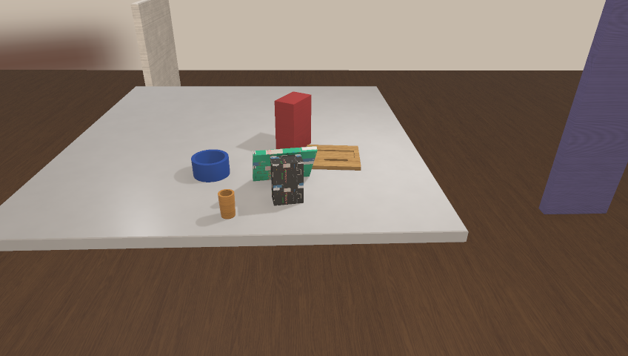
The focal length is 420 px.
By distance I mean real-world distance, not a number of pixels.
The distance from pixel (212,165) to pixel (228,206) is 17.9 centimetres.
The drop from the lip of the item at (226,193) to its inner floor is 5.3 centimetres.
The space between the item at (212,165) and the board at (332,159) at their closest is 19.8 centimetres.
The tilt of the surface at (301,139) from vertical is 0 degrees.
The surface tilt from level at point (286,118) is 90 degrees.
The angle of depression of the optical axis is 29 degrees.
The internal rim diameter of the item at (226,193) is 2.6 centimetres.
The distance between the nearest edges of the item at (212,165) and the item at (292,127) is 16.5 centimetres.
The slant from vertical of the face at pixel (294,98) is 89 degrees.
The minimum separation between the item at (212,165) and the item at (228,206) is 14.4 centimetres.
